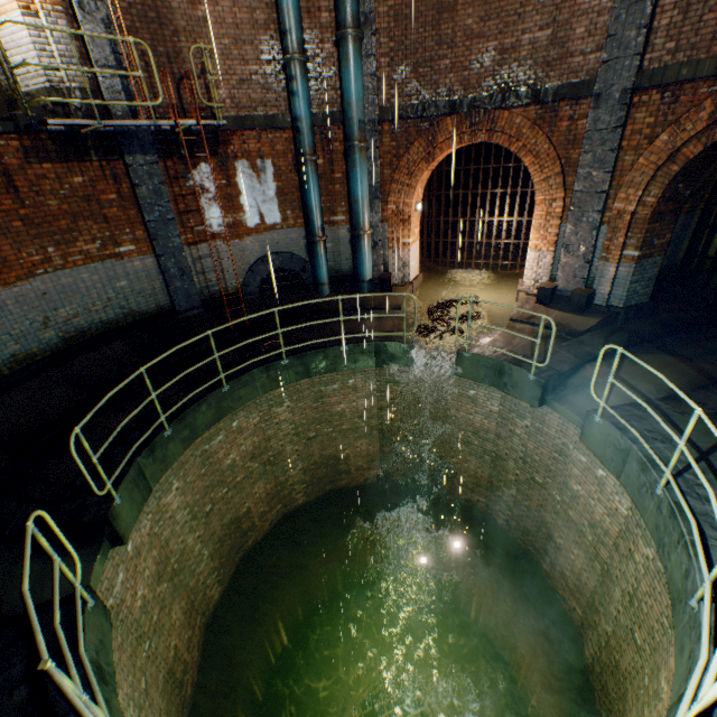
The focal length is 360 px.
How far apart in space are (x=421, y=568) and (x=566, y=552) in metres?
6.87

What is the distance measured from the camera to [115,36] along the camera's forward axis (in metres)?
7.02

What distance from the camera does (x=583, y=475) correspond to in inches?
265

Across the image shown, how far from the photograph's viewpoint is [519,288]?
1004cm

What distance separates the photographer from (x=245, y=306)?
10.3 metres

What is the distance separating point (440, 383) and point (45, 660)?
8.00m

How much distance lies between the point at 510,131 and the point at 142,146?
8.36 m

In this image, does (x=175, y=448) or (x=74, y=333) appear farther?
(x=74, y=333)

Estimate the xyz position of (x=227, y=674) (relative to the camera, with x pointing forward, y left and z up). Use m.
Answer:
(8.96, 3.26, -7.91)

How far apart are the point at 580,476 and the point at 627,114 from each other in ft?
23.7

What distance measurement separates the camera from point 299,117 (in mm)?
8703

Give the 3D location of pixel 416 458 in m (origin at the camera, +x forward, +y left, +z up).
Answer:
(10.52, -1.69, -2.94)

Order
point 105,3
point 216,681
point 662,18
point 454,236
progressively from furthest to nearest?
point 454,236
point 216,681
point 105,3
point 662,18

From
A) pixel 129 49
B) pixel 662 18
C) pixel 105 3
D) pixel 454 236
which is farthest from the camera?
pixel 454 236

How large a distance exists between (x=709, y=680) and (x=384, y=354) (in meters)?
6.92

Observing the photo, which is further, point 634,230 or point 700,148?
point 634,230

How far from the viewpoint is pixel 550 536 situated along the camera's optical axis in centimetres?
804

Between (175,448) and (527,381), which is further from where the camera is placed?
(527,381)

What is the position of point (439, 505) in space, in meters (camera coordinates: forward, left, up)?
(11.09, -2.51, -4.56)

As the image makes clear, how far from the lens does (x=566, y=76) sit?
24.9 feet

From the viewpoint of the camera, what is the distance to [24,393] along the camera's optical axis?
6805 millimetres

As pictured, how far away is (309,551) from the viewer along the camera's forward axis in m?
11.7

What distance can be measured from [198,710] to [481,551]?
25.9ft
